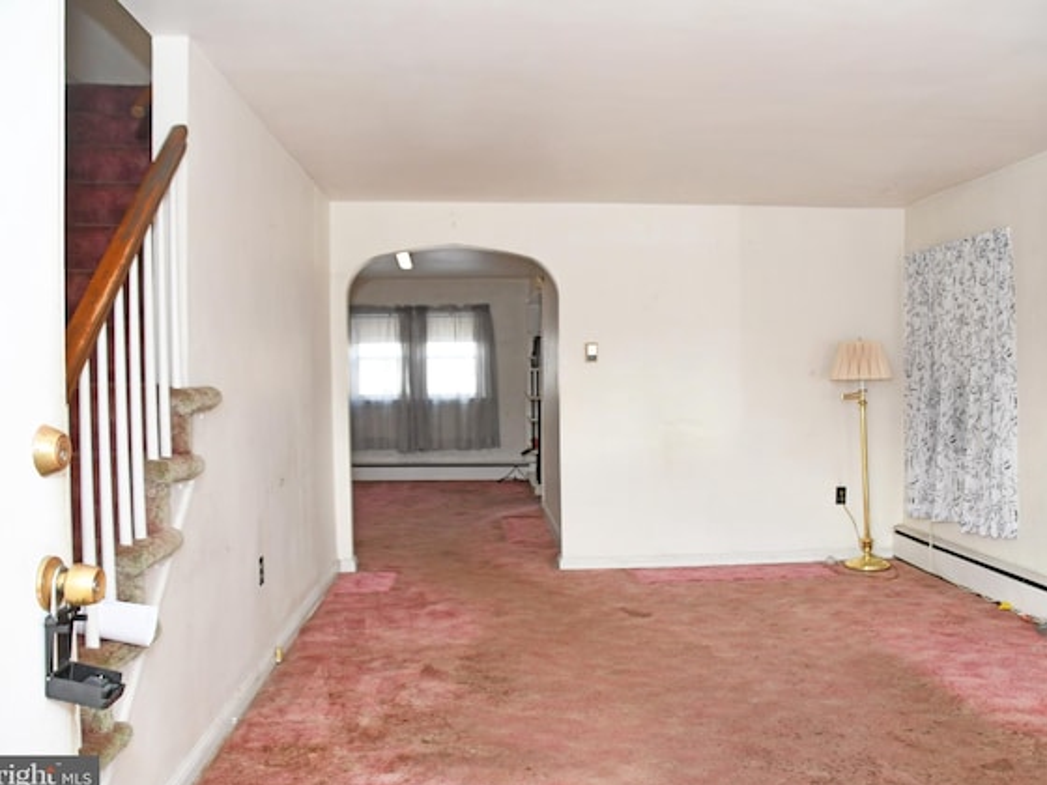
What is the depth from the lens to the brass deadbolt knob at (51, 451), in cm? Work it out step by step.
Edges: (47, 424), (47, 477)
True span across the line of sight ≈ 5.7 cm
Apparent span = 477 − 424 = 53 px
Focal length ≈ 830 px
Distance from the camera = focal length × true span ÷ apparent span = 830 × 5.7 ÷ 53 = 89.3 cm
